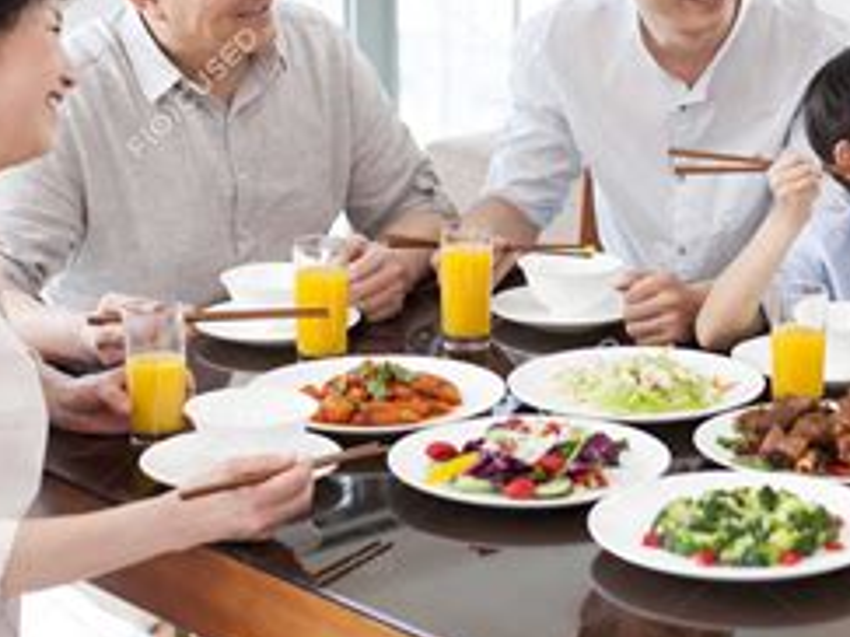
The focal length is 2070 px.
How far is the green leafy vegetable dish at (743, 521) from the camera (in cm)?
171.7
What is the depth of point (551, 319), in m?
2.48
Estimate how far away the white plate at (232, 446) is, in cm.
195.7
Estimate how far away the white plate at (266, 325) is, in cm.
241.4
